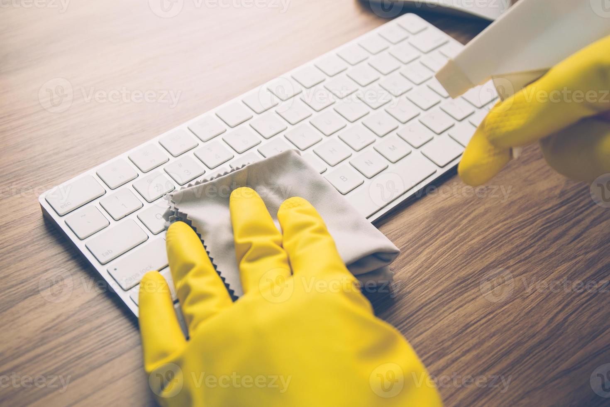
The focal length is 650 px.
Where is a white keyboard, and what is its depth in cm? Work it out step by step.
Pixel: (302, 113)
Opposite edges: (57, 226), (493, 87)
Span in pixels = √((493 − 57)² + (226 − 87)²) = 458 px
Physical span ≈ 28.5 cm
Depth = focal length × physical span ÷ span in pixels = 650 × 28.5 ÷ 458 = 40.4 cm
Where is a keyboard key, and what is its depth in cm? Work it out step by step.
Pixel: (391, 184)
Opposite edges: (354, 207), (429, 161)
Span in pixels = √((429 − 354)² + (207 − 161)²) = 88 px
Physical span ≈ 5.2 cm
Depth = focal length × physical span ÷ span in pixels = 650 × 5.2 ÷ 88 = 38.4 cm
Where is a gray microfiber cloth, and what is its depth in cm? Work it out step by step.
Pixel: (274, 192)
Opposite edges: (169, 193), (398, 250)
Span in pixels = √((398 − 169)² + (250 − 193)²) = 236 px
Physical span ≈ 12.5 cm
Depth = focal length × physical span ÷ span in pixels = 650 × 12.5 ÷ 236 = 34.4 cm
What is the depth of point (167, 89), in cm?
43.9
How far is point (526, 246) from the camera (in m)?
0.369
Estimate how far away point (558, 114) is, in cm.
32.2
